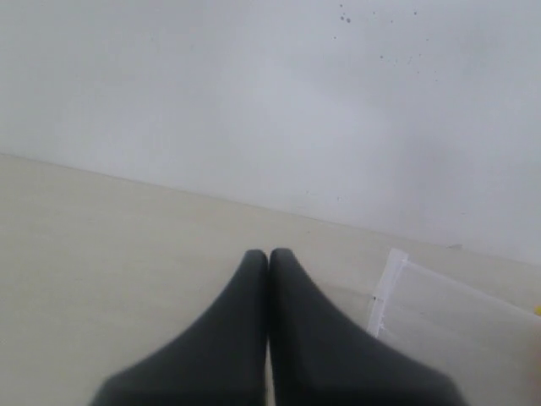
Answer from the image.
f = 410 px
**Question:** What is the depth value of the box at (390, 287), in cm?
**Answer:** Approx. 46.2 centimeters.

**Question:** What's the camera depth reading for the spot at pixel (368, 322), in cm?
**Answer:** Approx. 40.0 centimeters.

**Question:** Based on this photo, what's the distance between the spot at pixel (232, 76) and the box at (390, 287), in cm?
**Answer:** Approx. 31.8 centimeters.

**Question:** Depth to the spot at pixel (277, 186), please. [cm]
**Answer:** Approx. 59.0 centimeters.

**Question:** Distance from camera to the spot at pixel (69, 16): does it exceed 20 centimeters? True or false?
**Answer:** True.

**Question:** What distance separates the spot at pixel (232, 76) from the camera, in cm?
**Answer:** Approx. 53.4 centimeters.

